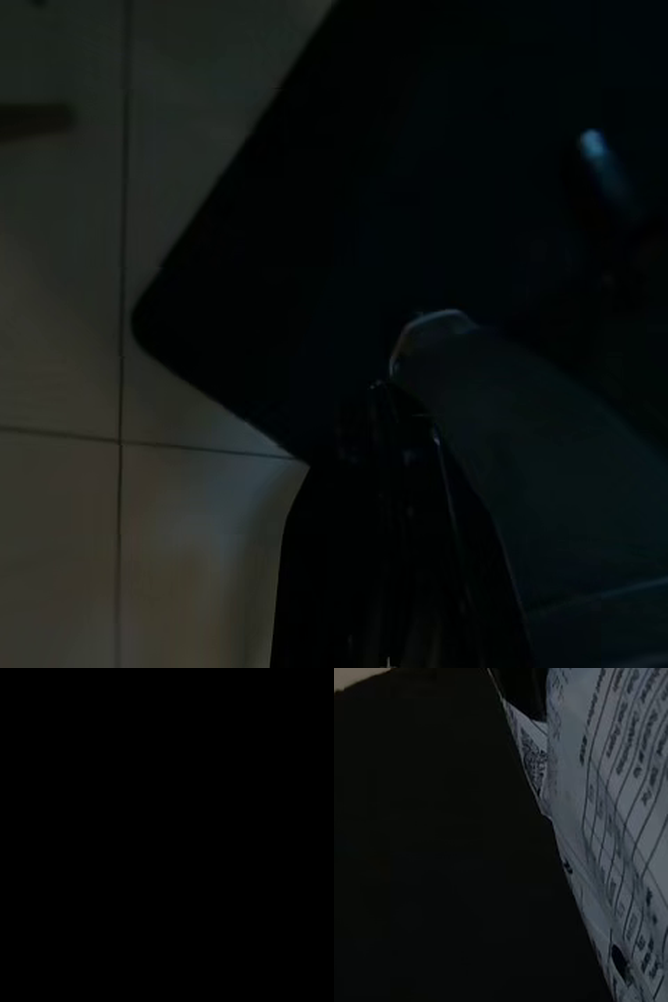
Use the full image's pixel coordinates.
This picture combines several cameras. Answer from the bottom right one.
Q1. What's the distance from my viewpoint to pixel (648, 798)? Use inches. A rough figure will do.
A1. 3 inches

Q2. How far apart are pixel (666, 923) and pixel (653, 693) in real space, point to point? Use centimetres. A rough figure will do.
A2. 3 centimetres

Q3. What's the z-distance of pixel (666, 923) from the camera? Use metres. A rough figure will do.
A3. 0.08 metres

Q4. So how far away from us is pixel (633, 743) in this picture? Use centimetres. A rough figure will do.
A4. 7 centimetres

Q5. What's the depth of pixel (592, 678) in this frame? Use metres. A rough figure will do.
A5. 0.07 metres

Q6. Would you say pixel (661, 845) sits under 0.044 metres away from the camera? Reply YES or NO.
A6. NO

